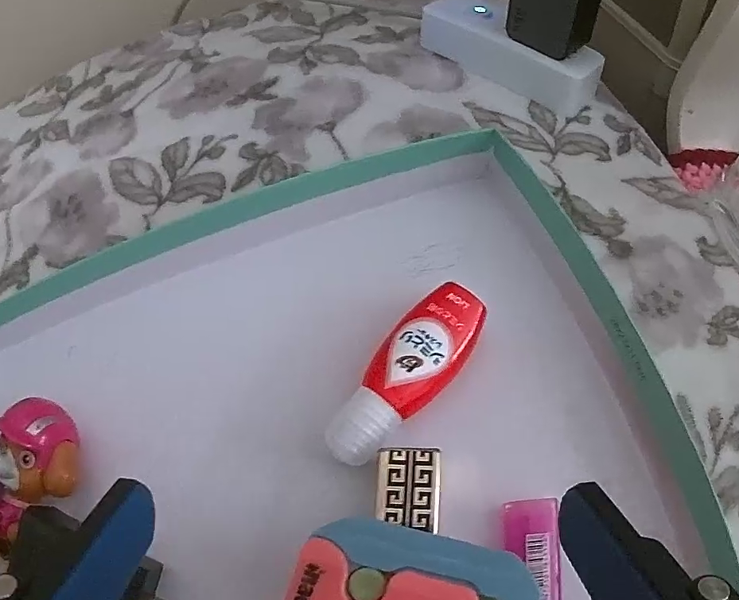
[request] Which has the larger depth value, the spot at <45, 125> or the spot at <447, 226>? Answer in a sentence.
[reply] It's the spot at <45, 125>.
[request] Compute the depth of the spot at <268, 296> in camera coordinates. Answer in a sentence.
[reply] I'd estimate 20.5 cm.
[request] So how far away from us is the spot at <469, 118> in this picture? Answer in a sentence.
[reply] It's roughly 25.9 cm from the lens.
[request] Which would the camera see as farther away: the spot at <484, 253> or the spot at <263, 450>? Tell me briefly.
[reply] Looks like the spot at <484, 253>.
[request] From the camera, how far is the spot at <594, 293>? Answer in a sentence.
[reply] The camera is 17.6 cm from the spot at <594, 293>.
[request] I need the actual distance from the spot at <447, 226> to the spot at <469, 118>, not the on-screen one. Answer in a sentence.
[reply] I'd say 8.5 cm.
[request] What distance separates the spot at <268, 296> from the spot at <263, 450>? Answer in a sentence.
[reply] It comes to 6.6 cm.
